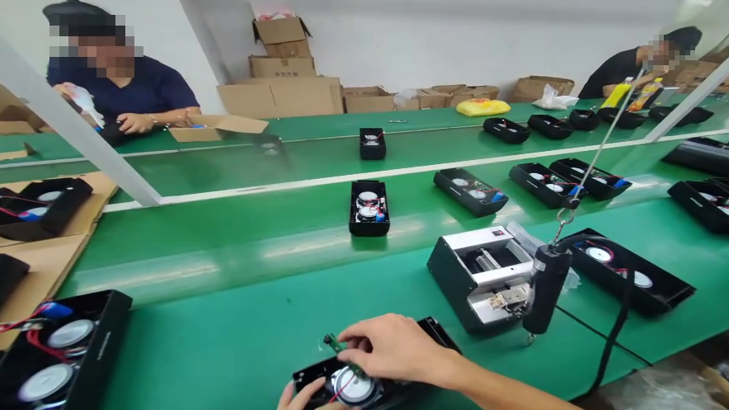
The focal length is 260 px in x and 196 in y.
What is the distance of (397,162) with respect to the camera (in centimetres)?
104.7

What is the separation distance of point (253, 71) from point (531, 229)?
258.8 centimetres

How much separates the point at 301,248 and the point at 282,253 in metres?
0.04

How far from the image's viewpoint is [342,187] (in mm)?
797

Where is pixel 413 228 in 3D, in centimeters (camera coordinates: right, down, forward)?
(13.4, 8.6, 68.9)

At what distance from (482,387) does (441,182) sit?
0.65m

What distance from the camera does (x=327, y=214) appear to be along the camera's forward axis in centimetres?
73.4

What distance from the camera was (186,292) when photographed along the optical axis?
1.661ft

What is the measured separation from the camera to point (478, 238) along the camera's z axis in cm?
43.1

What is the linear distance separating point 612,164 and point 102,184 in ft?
6.07

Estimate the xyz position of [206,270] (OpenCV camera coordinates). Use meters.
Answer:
(-0.331, 0.184, 0.560)

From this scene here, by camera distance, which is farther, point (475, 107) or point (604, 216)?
point (475, 107)

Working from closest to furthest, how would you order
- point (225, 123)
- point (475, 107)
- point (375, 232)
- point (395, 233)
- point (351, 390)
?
1. point (351, 390)
2. point (375, 232)
3. point (395, 233)
4. point (225, 123)
5. point (475, 107)

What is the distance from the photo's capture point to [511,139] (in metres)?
1.15

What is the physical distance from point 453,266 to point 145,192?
0.83 meters

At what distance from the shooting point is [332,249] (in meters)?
0.62

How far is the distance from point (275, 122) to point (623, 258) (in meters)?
1.42

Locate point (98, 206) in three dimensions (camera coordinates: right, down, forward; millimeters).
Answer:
(-714, 10, 758)

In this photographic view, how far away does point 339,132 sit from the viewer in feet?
3.78

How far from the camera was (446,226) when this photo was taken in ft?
2.27

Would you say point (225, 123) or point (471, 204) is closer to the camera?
point (471, 204)

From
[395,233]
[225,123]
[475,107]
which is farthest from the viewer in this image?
[475,107]
